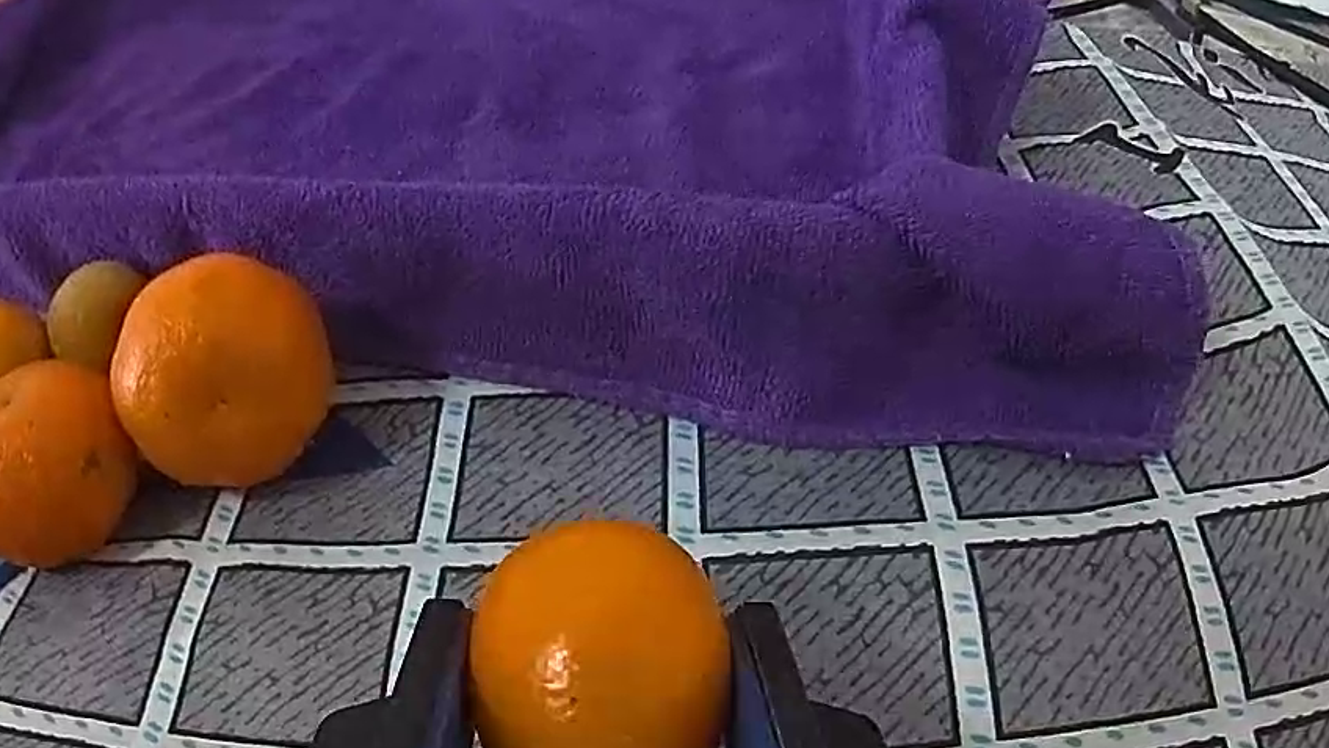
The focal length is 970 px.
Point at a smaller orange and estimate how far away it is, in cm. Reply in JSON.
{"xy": [601, 667], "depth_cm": 9.5}
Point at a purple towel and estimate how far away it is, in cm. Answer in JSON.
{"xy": [488, 134], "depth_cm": 24.1}
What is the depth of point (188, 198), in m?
0.180
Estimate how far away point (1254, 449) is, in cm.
14.6
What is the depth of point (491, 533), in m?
0.160
